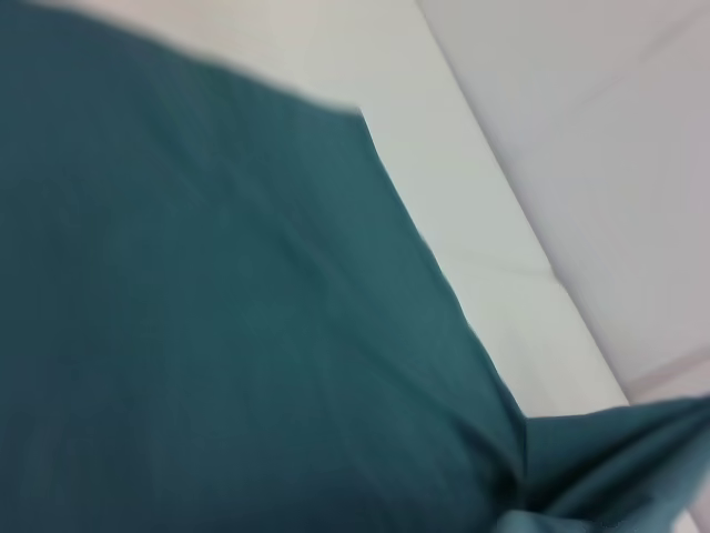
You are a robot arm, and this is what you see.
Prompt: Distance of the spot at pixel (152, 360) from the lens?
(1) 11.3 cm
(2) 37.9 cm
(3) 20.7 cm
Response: 2

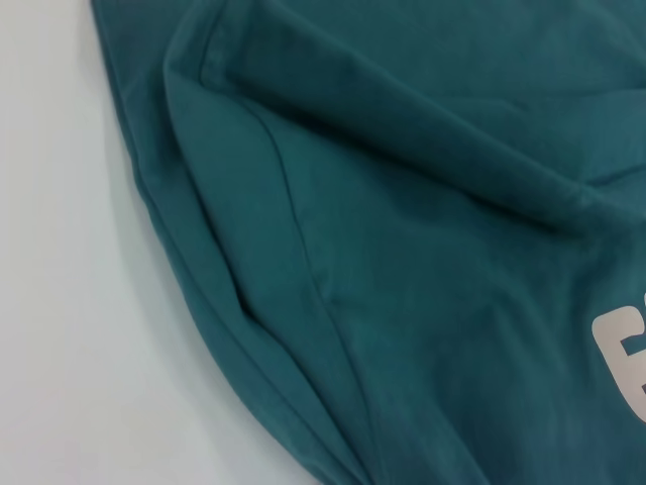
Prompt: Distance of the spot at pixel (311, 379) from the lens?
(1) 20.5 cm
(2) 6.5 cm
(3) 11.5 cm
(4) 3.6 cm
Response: 1

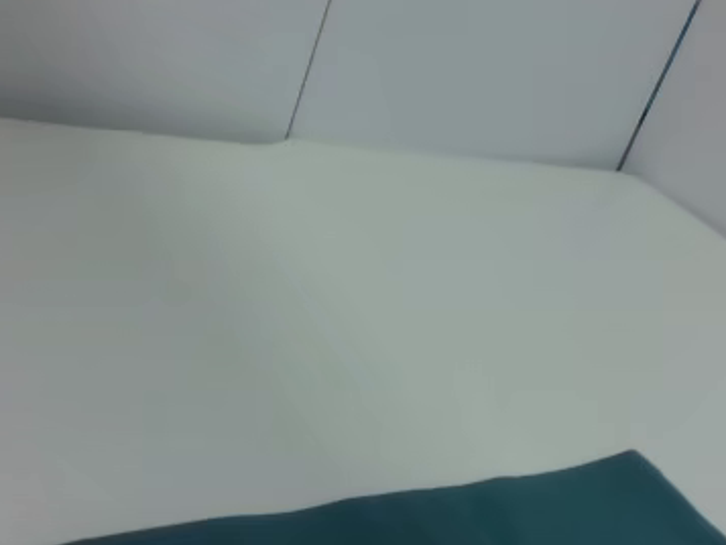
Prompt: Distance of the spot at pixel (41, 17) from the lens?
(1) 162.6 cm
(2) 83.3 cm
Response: 2

